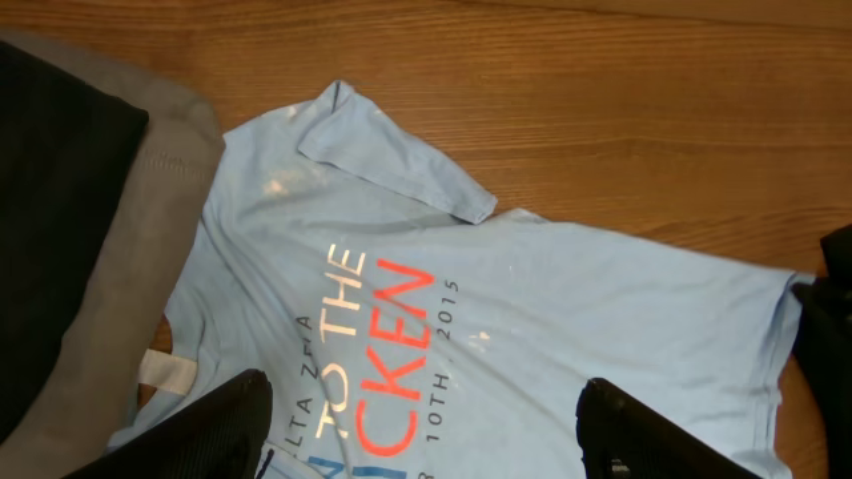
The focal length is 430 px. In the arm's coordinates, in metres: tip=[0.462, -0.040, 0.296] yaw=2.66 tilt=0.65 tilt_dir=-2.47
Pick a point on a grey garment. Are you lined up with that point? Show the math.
Grey garment: pixel (77, 410)
Going straight down, the gripper lands at: (324, 321)
Error right in the picture ≈ -0.160 m
Error up in the picture ≈ -0.053 m
Picture right, in the arm's axes = (cos(yaw), sin(yaw)) = (cos(2.66), sin(2.66)) = (-0.886, 0.463)
Picture up, in the arm's axes = (-sin(yaw), cos(yaw)) = (-0.463, -0.886)
Move = error right × picture right + error up × picture up = -0.160 × (-0.886, 0.463) + (-0.053) × (-0.463, -0.886) = (0.166, -0.027) m
Goal = tip + move = (0.462, -0.040) + (0.166, -0.027) = (0.628, -0.067) m
Distance to move = √(0.166² + (-0.027)²) = 0.168 m
Lined up (within 0.02 m)? 0.168 ≥ 0.02, so no
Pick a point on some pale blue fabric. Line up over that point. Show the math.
Pale blue fabric: pixel (583, 301)
Going straight down, the gripper lands at: (324, 321)
Error right in the picture ≈ 0.268 m
Error up in the picture ≈ 0.019 m
Picture right, in the arm's axes = (cos(yaw), sin(yaw)) = (cos(2.66), sin(2.66)) = (-0.886, 0.463)
Picture up, in the arm's axes = (-sin(yaw), cos(yaw)) = (-0.463, -0.886)
Move = error right × picture right + error up × picture up = 0.268 × (-0.886, 0.463) + 0.019 × (-0.463, -0.886) = (-0.246, 0.107) m
Goal = tip + move = (0.462, -0.040) + (-0.246, 0.107) = (0.216, 0.067) m
Distance to move = √((-0.246)² + 0.107²) = 0.268 m
Lined up to begin with (within 0.02 m)? 0.268 ≥ 0.02, so no
